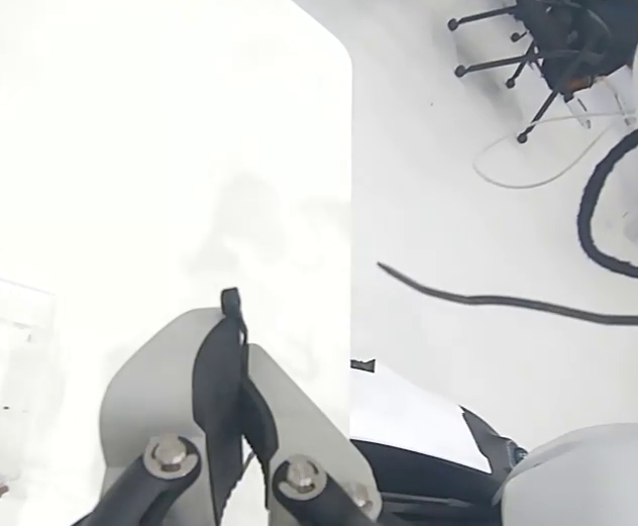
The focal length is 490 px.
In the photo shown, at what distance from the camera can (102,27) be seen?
1.250 ft

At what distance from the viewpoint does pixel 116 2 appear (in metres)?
0.404

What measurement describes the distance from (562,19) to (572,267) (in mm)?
1240

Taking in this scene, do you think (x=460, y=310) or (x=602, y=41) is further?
(x=602, y=41)

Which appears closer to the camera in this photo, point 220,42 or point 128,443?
point 128,443

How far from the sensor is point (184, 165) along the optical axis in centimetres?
37.9

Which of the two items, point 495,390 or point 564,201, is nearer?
point 495,390

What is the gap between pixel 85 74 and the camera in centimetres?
35.0

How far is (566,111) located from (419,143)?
1903 mm

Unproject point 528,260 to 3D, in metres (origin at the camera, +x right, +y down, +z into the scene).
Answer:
(0.931, 0.002, 2.367)

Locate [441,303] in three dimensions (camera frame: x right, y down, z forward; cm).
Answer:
(43.2, 14.9, 181.1)

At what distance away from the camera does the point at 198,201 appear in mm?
373

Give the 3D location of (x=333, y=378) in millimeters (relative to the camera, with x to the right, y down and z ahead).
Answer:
(13, 93, 393)

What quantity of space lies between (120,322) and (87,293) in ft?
0.088

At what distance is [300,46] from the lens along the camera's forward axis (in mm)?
570

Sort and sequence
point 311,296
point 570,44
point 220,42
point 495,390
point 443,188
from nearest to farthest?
point 311,296, point 220,42, point 495,390, point 443,188, point 570,44

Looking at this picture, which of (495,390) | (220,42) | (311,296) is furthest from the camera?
(495,390)

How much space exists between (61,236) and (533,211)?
2632mm

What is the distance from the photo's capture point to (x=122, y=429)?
93mm

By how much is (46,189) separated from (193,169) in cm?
12.1

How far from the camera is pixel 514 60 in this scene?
276.9 centimetres

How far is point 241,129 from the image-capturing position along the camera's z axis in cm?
44.4

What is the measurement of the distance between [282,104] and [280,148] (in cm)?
5.8
